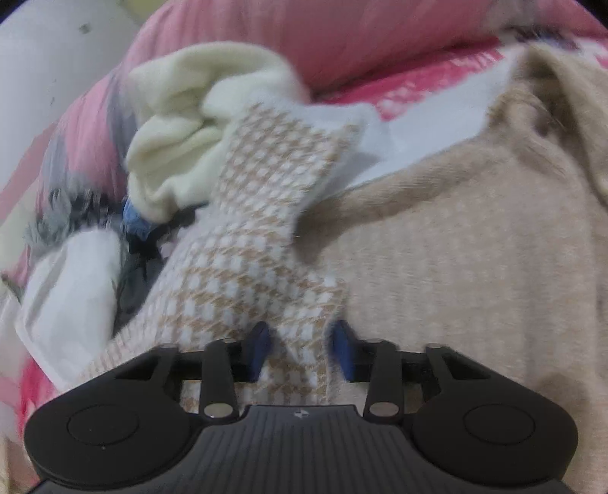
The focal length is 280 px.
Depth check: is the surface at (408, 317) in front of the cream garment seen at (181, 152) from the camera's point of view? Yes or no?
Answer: yes
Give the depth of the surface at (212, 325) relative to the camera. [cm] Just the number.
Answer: 13.1
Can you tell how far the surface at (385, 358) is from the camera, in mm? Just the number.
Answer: 86
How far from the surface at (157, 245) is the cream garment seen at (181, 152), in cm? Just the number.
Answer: 12.3
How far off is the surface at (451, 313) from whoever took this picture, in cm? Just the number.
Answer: 12.4
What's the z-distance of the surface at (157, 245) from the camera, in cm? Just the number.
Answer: 32.9
